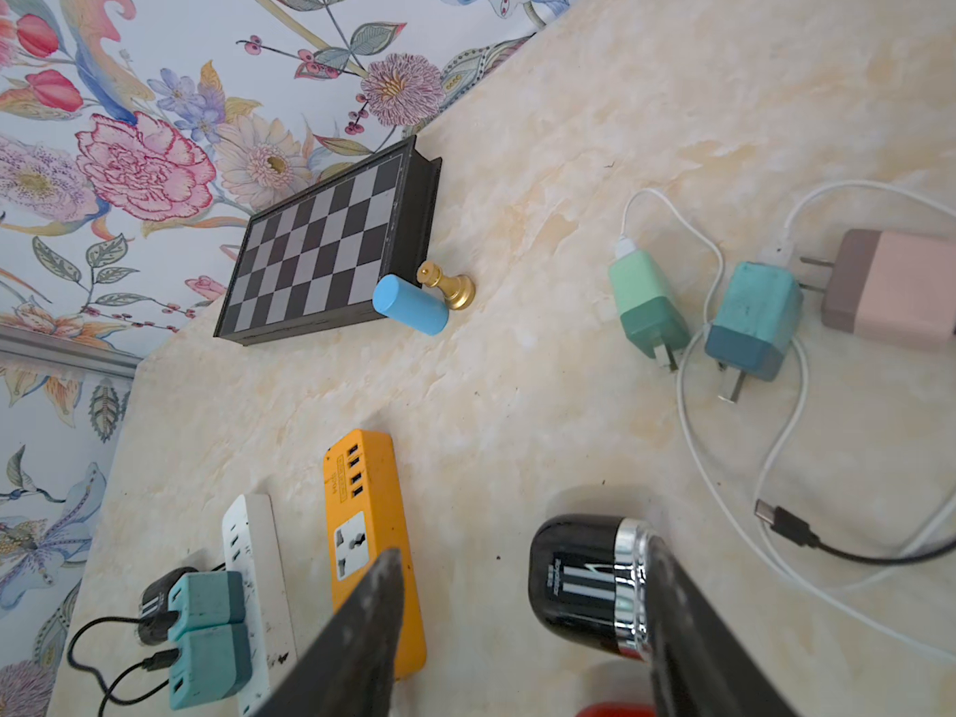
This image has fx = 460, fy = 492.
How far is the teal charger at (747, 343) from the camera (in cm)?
20.7
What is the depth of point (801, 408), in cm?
22.5
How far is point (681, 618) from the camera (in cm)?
7.6
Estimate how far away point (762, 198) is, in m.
0.269
